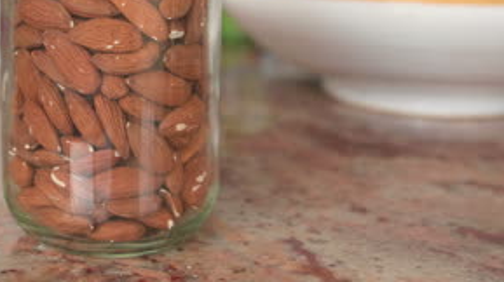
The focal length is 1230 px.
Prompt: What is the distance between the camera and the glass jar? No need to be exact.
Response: 42 cm.

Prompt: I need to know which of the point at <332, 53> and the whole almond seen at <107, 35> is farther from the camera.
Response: The point at <332, 53>.

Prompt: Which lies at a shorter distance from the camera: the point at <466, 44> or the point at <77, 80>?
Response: The point at <77, 80>.

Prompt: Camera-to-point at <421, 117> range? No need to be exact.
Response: 62 cm.

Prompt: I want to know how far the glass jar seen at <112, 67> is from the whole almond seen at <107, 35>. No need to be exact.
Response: 1 cm.

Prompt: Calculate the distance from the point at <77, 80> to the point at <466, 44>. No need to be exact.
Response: 24 cm.

